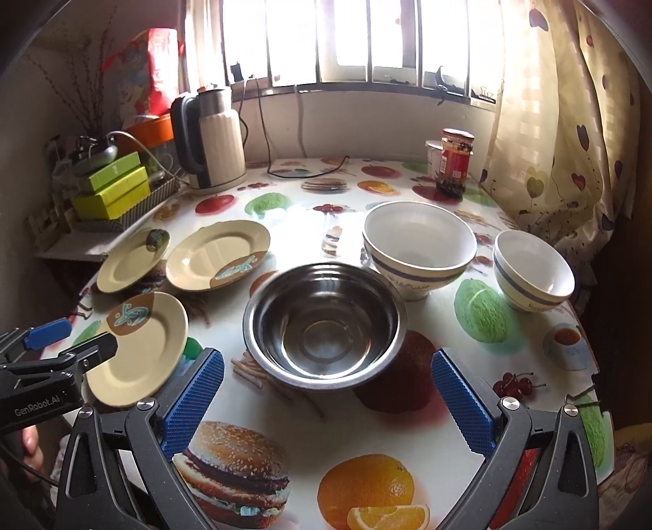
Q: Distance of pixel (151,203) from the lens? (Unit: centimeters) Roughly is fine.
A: 42 cm
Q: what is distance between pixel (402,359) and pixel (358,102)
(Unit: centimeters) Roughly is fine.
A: 65 cm
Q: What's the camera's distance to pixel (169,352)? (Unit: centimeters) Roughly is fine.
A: 18 cm
